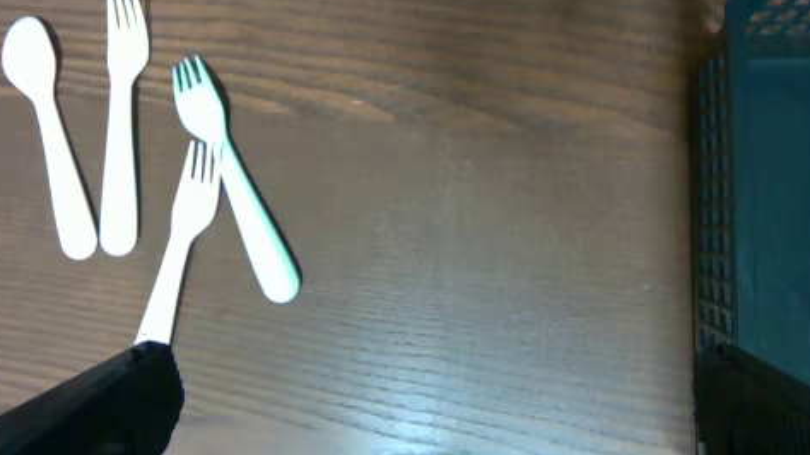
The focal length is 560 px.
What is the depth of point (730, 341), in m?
0.233
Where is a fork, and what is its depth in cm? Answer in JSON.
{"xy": [127, 29], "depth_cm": 34.8}
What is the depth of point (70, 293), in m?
0.337
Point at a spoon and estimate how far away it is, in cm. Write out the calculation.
Location: (28, 59)
Edges: (16, 21), (91, 252)
Size in pixels = sqrt((91 - 16)^2 + (252 - 21)^2) = 243 px
True size ≈ 15.9 cm
Distance from the camera = focal length * true size / size in pixels = 560 * 15.9 / 243 = 36.6 cm
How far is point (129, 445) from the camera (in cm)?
8.3
